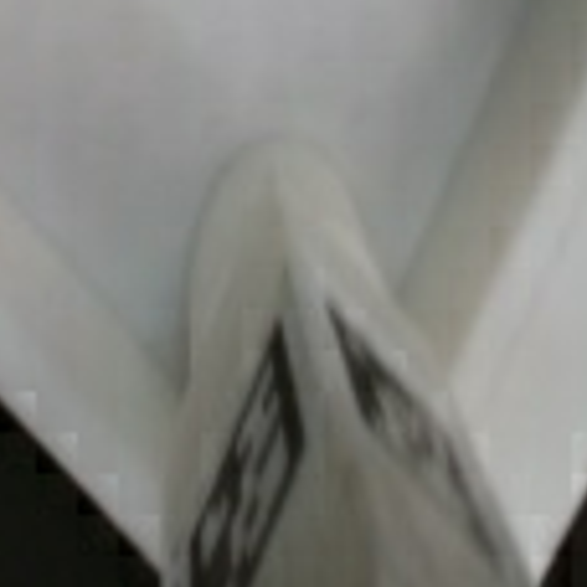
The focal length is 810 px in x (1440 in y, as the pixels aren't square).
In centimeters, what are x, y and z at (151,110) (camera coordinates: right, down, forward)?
(-2.5, -1.8, 14.2)

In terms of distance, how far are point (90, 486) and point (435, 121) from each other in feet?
0.233

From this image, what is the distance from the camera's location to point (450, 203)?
149 millimetres

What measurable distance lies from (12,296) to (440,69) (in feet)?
0.253

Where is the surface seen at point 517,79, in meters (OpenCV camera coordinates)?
(0.039, -0.021, 0.142)

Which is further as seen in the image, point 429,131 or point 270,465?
point 429,131

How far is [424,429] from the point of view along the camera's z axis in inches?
3.87

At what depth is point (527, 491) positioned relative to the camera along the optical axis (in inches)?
5.39

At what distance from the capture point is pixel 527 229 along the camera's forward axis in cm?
12.8

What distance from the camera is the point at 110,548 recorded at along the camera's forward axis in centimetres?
15.8

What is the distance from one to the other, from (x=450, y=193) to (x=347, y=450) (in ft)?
0.270

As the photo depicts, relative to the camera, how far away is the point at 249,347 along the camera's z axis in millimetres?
106

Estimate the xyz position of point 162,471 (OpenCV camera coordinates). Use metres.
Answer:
(-0.021, 0.016, 0.130)

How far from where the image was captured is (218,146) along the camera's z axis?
14.5 cm

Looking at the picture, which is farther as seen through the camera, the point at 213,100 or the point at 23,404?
the point at 213,100

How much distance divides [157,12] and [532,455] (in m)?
0.076

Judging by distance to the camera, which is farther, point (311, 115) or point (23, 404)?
point (311, 115)

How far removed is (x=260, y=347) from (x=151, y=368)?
0.051m

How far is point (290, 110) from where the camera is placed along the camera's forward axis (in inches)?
5.72

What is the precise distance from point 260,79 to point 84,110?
0.100 ft

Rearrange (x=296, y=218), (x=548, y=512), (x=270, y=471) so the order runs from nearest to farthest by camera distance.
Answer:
1. (x=270, y=471)
2. (x=296, y=218)
3. (x=548, y=512)

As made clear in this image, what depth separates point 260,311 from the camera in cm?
10.7

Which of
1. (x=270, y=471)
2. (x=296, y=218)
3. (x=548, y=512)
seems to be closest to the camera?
(x=270, y=471)
